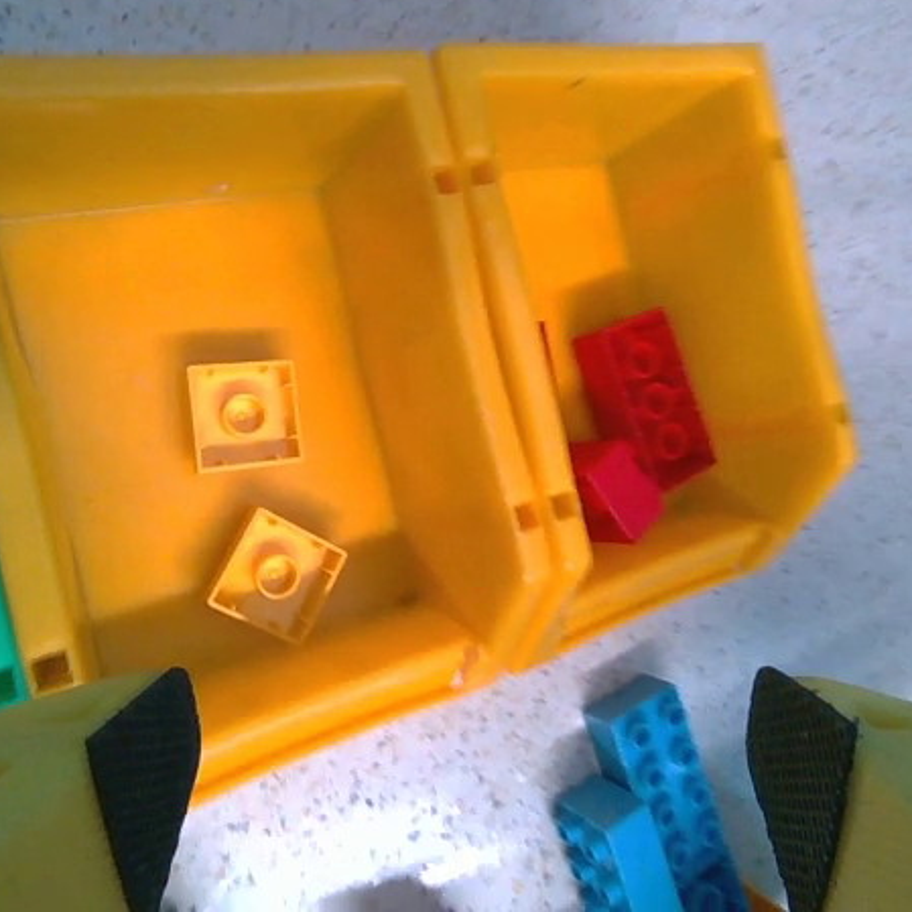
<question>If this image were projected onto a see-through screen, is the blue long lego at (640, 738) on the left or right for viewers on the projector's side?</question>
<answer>right</answer>
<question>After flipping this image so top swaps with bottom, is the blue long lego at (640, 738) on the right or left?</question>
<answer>right</answer>
